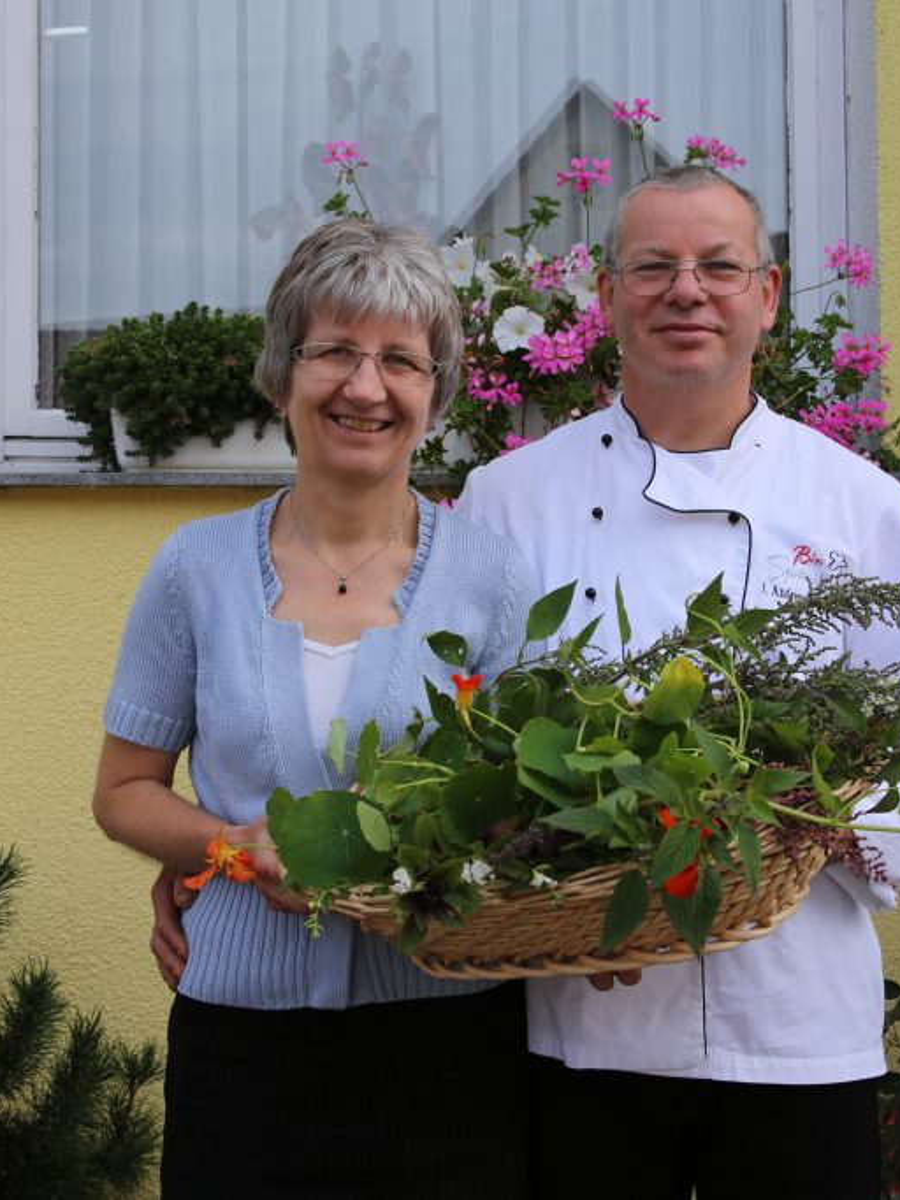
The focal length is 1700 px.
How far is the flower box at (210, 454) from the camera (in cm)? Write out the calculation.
Edge pixels: (113, 440), (288, 446)
True size ~ 37.3 cm
Apparent size = sqrt((288 - 113)**2 + (446 - 440)**2) = 175 px
Distance from the camera = focal length * true size / apparent size = 1700 * 37.3 / 175 = 362.3 cm
